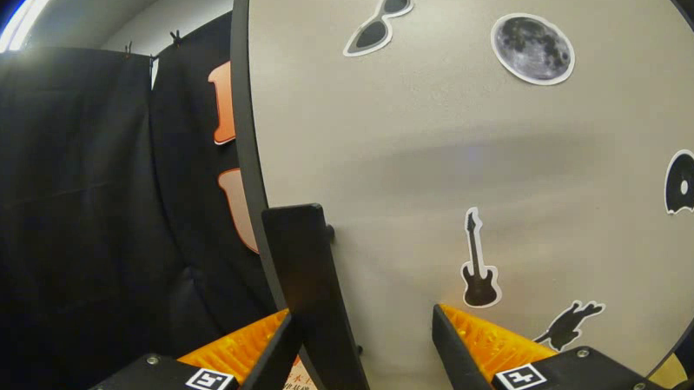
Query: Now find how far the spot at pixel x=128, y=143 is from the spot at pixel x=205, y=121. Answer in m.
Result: 0.43 metres
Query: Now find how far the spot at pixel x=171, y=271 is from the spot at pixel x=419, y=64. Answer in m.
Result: 1.27 metres
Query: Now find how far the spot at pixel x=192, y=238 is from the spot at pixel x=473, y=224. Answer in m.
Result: 1.16 metres
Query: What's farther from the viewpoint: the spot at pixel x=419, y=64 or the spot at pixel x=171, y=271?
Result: The spot at pixel x=171, y=271
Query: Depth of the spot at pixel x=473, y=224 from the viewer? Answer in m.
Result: 0.13 metres
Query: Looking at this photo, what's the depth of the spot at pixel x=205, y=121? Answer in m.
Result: 0.97 metres
